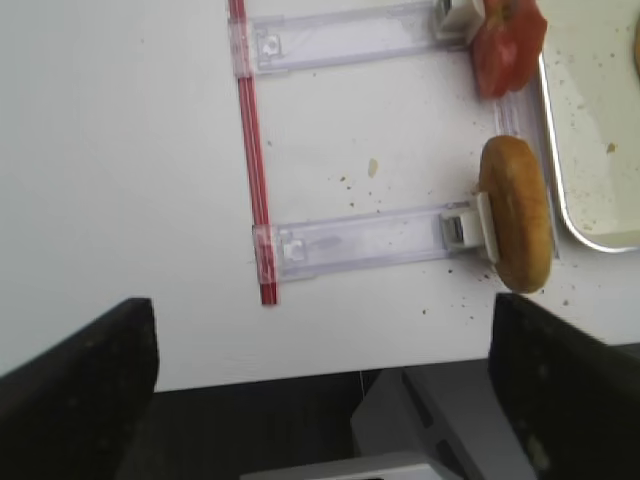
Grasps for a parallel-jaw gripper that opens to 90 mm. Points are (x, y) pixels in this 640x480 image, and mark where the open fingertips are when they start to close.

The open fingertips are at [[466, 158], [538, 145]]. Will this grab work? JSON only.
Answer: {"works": true}

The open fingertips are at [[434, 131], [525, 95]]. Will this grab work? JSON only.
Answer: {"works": false, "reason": "misses"}

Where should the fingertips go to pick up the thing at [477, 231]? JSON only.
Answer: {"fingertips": [[467, 195], [561, 260]]}

